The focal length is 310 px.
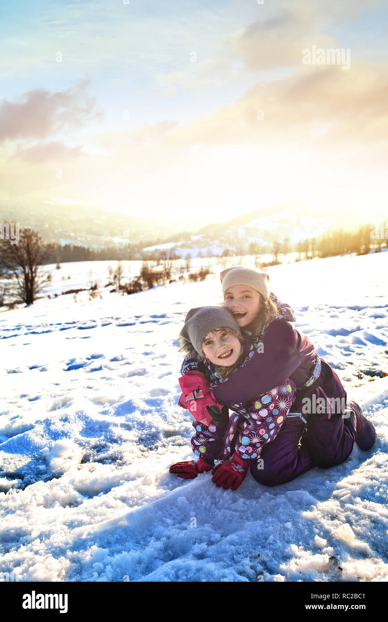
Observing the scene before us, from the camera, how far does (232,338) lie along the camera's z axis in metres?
1.89

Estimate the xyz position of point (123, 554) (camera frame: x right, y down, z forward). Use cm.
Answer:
(-36, 124, 157)

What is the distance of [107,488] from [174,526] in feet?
2.05

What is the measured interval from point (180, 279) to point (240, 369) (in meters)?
23.5

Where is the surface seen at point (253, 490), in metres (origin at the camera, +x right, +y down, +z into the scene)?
(0.39, 1.17, 2.01)

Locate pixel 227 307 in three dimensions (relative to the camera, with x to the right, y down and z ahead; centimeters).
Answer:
(23, -3, 205)

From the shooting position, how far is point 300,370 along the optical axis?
212 cm

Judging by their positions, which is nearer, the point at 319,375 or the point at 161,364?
the point at 319,375

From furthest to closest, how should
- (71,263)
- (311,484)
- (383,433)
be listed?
(71,263)
(383,433)
(311,484)

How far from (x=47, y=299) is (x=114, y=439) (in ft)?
89.7

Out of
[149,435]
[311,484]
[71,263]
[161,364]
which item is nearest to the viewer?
[311,484]

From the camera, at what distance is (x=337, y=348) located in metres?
4.39

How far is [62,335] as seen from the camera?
7.16 metres

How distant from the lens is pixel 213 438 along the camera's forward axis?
2.18 metres

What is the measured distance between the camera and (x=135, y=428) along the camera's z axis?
9.52 feet

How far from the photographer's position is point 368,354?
4133mm

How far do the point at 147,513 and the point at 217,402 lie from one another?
78 centimetres

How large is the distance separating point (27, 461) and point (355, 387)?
3168mm

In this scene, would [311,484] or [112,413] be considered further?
[112,413]

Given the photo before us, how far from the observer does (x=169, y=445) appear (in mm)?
2652

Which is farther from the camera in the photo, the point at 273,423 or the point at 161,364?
the point at 161,364

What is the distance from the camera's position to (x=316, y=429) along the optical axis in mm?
2082
